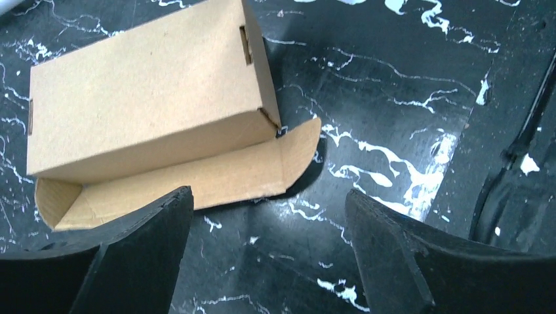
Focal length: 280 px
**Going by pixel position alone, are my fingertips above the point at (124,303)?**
Yes.

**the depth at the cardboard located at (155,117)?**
7.3 in.

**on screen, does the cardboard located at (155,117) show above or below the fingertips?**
Above.

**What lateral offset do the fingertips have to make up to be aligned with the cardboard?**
Left by 2.9 in.

